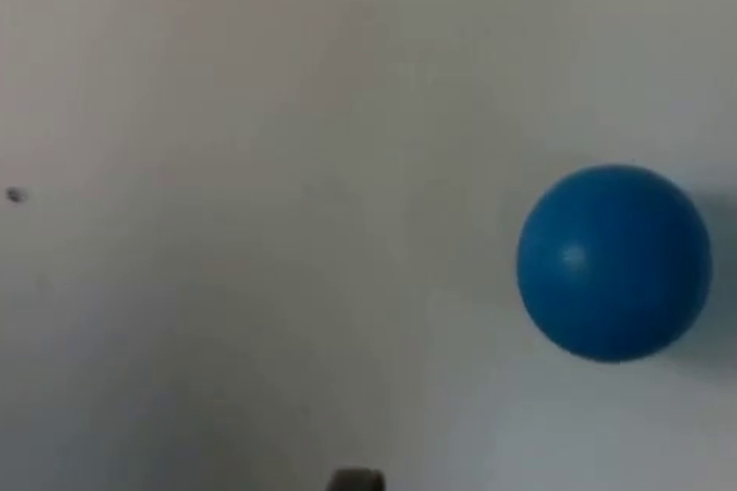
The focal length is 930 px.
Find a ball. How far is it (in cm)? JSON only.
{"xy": [616, 262], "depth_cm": 20.5}
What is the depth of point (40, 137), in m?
0.23
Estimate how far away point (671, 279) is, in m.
0.21
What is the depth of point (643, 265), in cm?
20.5
